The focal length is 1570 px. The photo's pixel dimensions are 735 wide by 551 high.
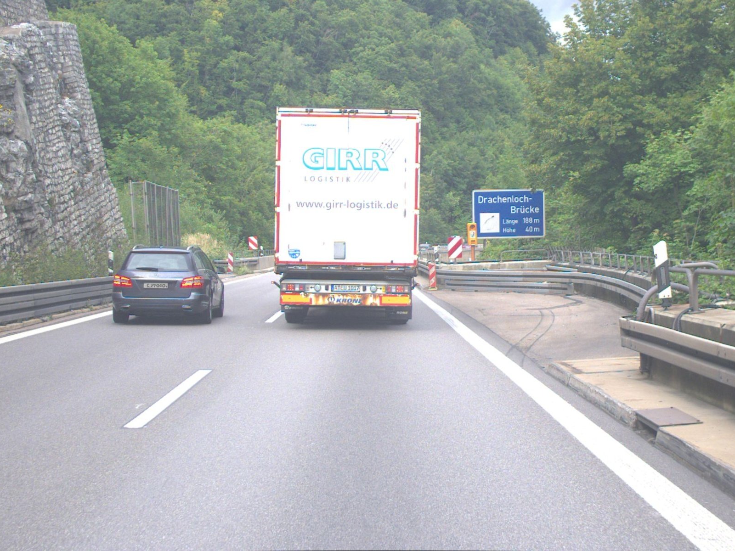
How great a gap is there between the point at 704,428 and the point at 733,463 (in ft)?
5.95

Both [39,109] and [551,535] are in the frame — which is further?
[39,109]

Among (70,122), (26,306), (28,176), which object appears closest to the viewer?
(26,306)

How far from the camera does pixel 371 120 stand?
26.9m

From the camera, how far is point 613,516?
8763 millimetres

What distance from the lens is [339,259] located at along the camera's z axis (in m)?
27.2

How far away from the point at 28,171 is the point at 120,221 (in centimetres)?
1294

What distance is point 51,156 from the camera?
38.1 metres

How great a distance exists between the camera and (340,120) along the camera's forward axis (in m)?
26.9

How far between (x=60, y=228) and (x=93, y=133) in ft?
45.0

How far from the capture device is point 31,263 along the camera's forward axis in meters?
30.9

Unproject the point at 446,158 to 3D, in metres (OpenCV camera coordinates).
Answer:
(1.34, -1.98, 26.85)

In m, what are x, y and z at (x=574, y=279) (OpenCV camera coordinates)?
(6.27, 0.14, 47.51)

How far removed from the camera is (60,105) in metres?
42.2

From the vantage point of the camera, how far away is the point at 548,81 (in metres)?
58.0

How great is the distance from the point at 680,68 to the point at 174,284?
3169 cm

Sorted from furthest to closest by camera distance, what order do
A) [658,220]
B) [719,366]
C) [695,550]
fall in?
[658,220]
[719,366]
[695,550]

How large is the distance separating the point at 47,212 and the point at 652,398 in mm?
24215

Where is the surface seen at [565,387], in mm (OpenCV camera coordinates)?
(2127, 1198, 16927)

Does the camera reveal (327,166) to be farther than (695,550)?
Yes

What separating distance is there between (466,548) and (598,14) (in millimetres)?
50487

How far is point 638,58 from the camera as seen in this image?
5545 cm

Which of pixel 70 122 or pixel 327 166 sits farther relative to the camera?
pixel 70 122
